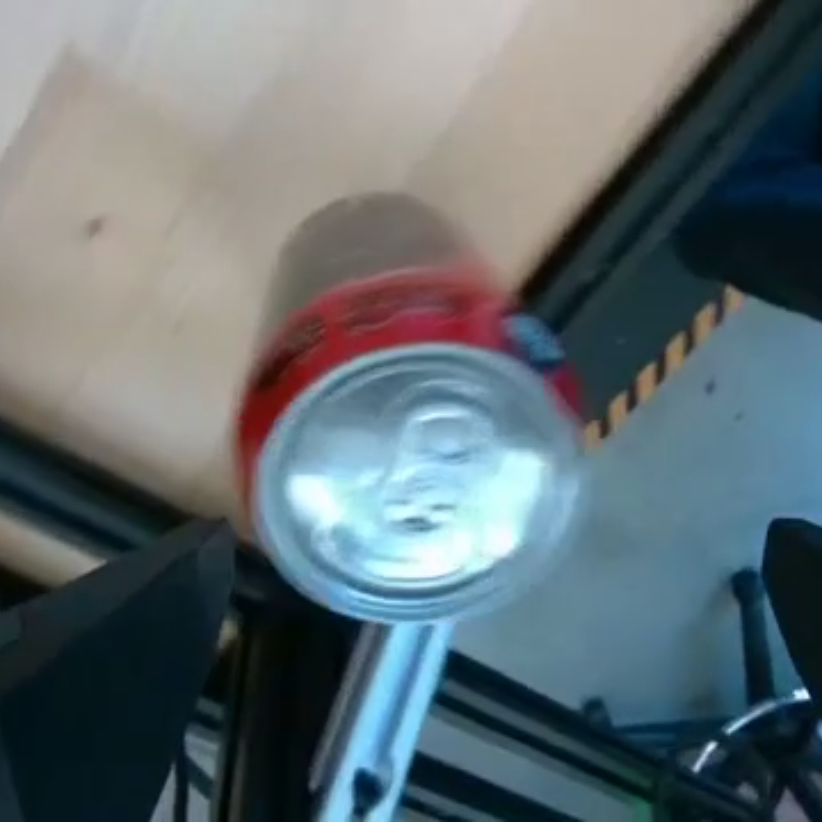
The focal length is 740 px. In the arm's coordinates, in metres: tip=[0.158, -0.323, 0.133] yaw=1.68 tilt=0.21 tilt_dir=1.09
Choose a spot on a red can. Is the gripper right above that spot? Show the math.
Red can: at (409, 482)
Spot straight below the gripper: (470, 488)
Offset right in the image ≈ -0.010 m
Offset up in the image ≈ 0.002 m
Image right, in the arm's axes = (cos(yaw), sin(yaw)) = (cos(1.68), sin(1.68)) = (-0.109, 0.994)
Image up, in the arm's axes = (-sin(yaw), cos(yaw)) = (-0.994, -0.109)
Move = offset right * image right + offset up * image up = -0.010 * (-0.109, 0.994) + 0.002 * (-0.994, -0.109) = (-0.001, -0.010) m
Target = tip + move = (0.158, -0.323) + (-0.001, -0.010) = (0.157, -0.333) m
Length of the move = sqrt((-0.001)^2 + (-0.010)^2) = 0.010 m
Lined up (within 0.02 m)? 0.010 < 0.02, so yes
